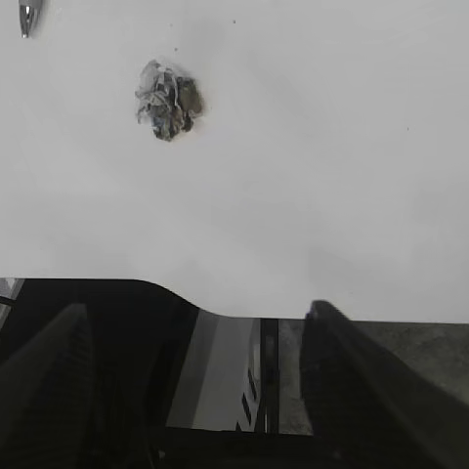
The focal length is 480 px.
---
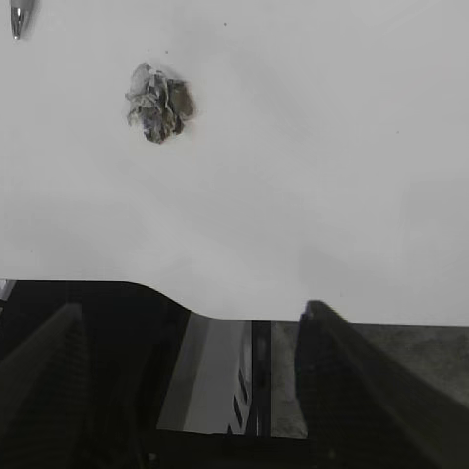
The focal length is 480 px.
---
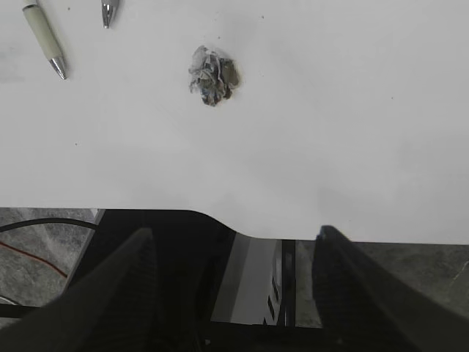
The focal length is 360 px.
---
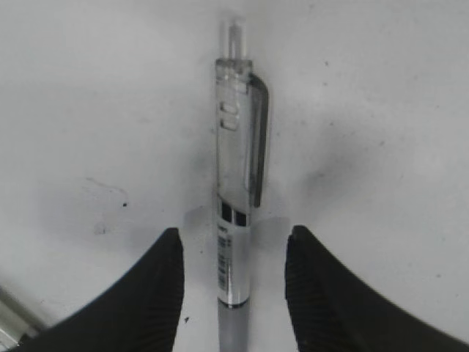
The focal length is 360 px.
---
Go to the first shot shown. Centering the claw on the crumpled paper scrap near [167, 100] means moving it 1.0 cm to the left and 2.6 cm up.
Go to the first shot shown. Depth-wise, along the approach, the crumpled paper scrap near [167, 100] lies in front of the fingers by 14.7 cm.
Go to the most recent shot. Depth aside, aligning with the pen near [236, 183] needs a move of 0.1 cm to the right and 2.1 cm up.
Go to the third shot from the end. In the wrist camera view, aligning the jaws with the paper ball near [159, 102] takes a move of 1.2 cm to the left and 2.5 cm up.
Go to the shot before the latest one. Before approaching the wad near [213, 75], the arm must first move 1.0 cm to the left and 2.5 cm up.
